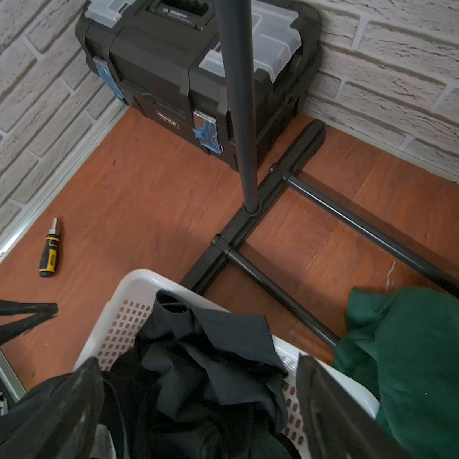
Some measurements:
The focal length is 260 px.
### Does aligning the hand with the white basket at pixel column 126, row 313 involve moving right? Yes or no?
no

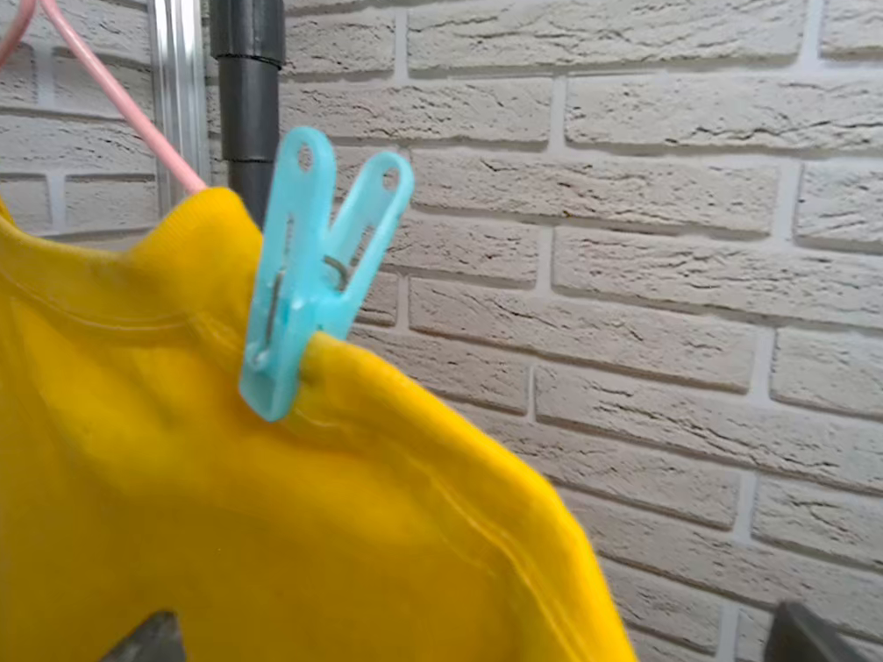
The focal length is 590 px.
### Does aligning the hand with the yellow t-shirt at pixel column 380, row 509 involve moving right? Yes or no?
no

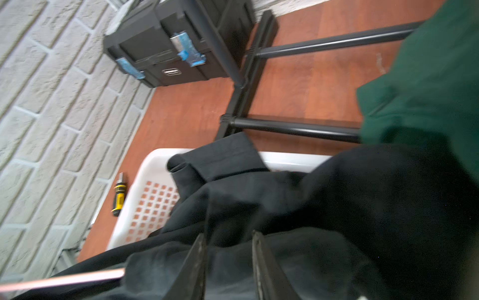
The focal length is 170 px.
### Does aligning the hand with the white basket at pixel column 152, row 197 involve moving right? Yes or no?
no

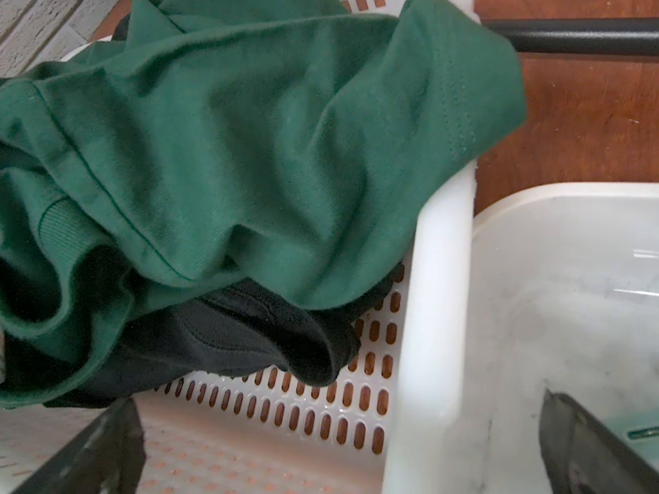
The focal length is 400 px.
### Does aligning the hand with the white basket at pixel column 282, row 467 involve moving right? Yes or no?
no

